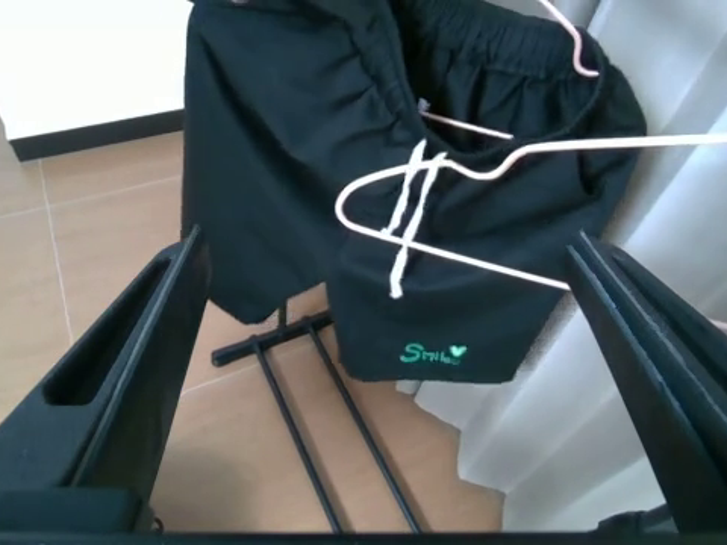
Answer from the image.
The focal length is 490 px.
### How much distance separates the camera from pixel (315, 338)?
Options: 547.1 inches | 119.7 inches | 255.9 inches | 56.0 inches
56.0 inches

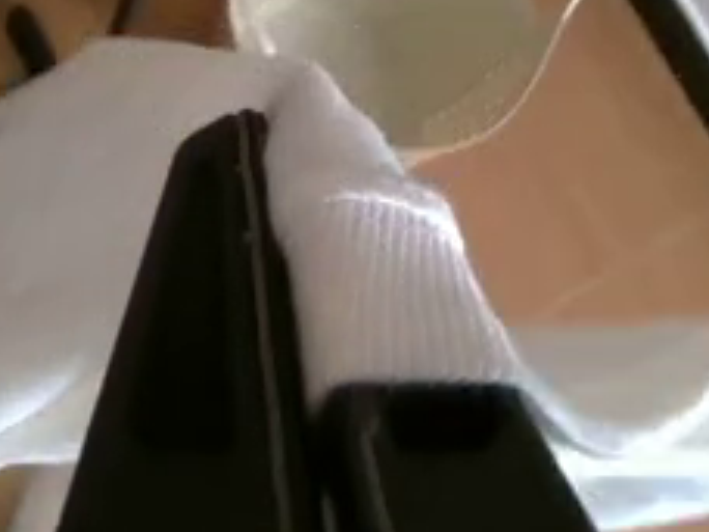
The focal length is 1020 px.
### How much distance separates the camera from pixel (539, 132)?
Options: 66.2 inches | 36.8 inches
66.2 inches

